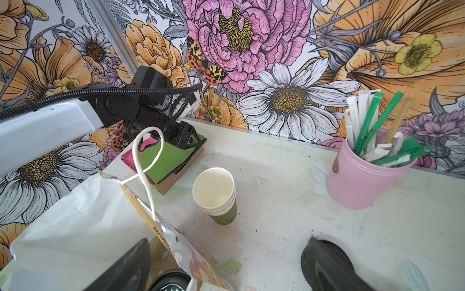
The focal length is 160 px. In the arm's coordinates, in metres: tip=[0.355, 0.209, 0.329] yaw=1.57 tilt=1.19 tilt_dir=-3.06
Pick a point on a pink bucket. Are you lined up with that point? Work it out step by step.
Pink bucket: pixel (357, 181)
Going straight down, the gripper lands at: (255, 289)
Error right in the picture ≈ 0.227 m
Error up in the picture ≈ 0.150 m
Picture right, in the arm's axes = (cos(yaw), sin(yaw)) = (cos(1.57), sin(1.57)) = (0.001, 1.000)
Picture up, in the arm's axes = (-sin(yaw), cos(yaw)) = (-1.000, 0.001)
Move = error right × picture right + error up × picture up = 0.227 × (0.001, 1.000) + 0.150 × (-1.000, 0.001) = (-0.150, 0.227) m
Goal = tip + move = (0.355, 0.209) + (-0.150, 0.227) = (0.205, 0.436) m
Length of the move = √((-0.150)² + 0.227²) = 0.272 m
Lined up (within 0.02 m)? 0.272 ≥ 0.02, so no
